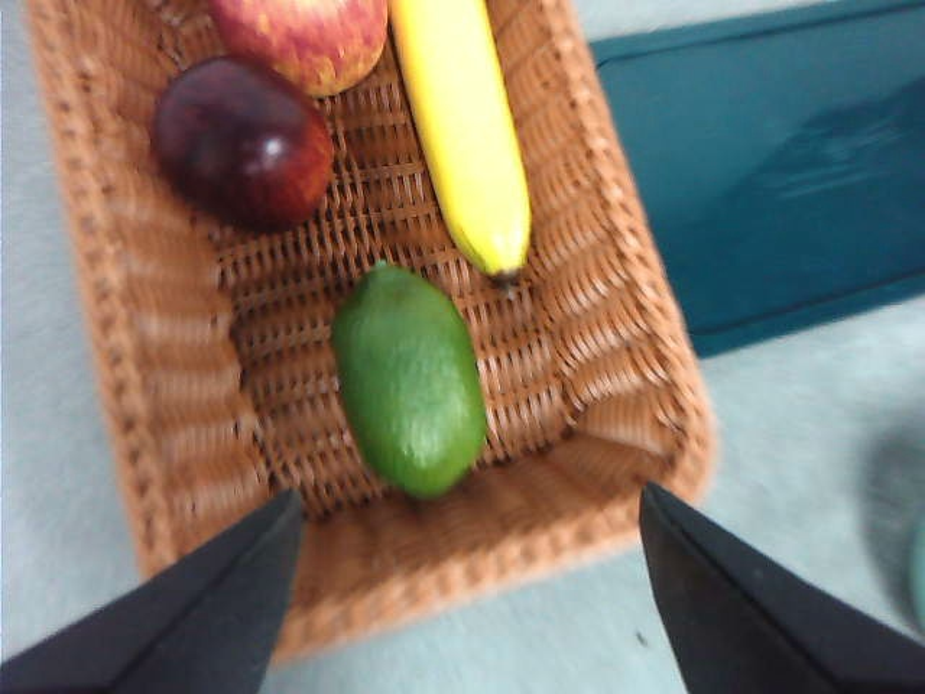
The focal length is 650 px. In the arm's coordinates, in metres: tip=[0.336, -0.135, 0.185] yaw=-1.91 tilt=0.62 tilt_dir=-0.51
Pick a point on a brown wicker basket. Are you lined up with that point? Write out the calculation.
Brown wicker basket: pixel (210, 314)
Where the gripper would land if lowered vertically: (435, 512)
Gap right in the picture ≈ -0.090 m
Gap up in the picture ≈ 0.077 m
Picture right, in the arm's axes = (cos(yaw), sin(yaw)) = (cos(-1.91), sin(-1.91)) = (-0.333, -0.943)
Picture up, in the arm's axes = (-sin(yaw), cos(yaw)) = (0.943, -0.333)
Move = gap right * picture right + gap up * picture up = -0.090 * (-0.333, -0.943) + 0.077 * (0.943, -0.333) = (0.103, 0.059) m
Goal = tip + move = (0.336, -0.135) + (0.103, 0.059) = (0.439, -0.076) m
Length of the move = sqrt(0.103^2 + 0.059^2) = 0.119 m
Lined up (within 0.02 m)? 0.119 >= 0.02, so no
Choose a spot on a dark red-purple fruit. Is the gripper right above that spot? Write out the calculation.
Dark red-purple fruit: pixel (242, 145)
Where the gripper would land if lowered vertically: (435, 512)
Gap right in the picture ≈ -0.071 m
Gap up in the picture ≈ 0.122 m
Picture right, in the arm's axes = (cos(yaw), sin(yaw)) = (cos(-1.91), sin(-1.91)) = (-0.333, -0.943)
Picture up, in the arm's axes = (-sin(yaw), cos(yaw)) = (0.943, -0.333)
Move = gap right * picture right + gap up * picture up = -0.071 * (-0.333, -0.943) + 0.122 * (0.943, -0.333) = (0.139, 0.026) m
Goal = tip + move = (0.336, -0.135) + (0.139, 0.026) = (0.475, -0.109) m
Length of the move = sqrt(0.139^2 + 0.026^2) = 0.141 m
Lined up (within 0.02 m)? 0.141 >= 0.02, so no
